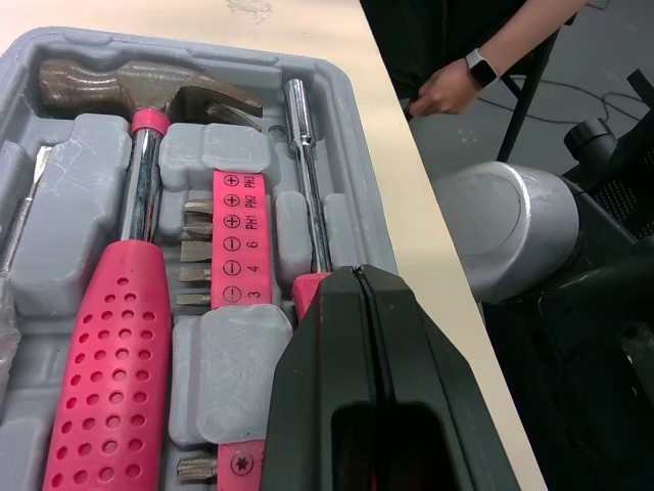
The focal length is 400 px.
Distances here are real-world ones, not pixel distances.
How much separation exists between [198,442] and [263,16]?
0.206 metres

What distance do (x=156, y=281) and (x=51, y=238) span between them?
0.028 metres

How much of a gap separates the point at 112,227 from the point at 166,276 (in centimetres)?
2.1

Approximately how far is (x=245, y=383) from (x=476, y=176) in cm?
23.8

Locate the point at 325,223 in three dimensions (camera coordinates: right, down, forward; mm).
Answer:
(0, -6, 124)

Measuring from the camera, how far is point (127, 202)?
114 millimetres

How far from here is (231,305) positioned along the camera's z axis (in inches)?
3.99

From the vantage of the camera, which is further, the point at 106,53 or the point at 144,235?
the point at 106,53

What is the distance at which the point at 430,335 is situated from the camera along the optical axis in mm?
70

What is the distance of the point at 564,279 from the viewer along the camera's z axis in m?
0.237

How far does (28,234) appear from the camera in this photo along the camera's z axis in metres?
0.100

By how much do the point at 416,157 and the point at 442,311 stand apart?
0.248 feet

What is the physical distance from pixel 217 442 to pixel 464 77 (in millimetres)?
708

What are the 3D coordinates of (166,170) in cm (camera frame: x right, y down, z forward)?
(-4.8, -2.2, 12.1)

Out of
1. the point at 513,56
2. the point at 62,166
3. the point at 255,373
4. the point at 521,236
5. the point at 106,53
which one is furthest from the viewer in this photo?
the point at 513,56

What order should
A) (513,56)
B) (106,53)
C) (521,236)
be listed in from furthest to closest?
(513,56) → (521,236) → (106,53)

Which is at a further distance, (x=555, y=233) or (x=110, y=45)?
(x=555, y=233)

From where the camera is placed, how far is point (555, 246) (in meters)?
0.245

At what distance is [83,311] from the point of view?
9.3 cm

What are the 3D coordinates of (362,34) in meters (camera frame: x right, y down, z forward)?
(0.021, -0.118, 0.225)

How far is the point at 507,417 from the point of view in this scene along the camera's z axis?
0.405 ft

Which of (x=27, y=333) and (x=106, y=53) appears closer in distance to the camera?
(x=27, y=333)

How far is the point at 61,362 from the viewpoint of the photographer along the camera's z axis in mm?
97
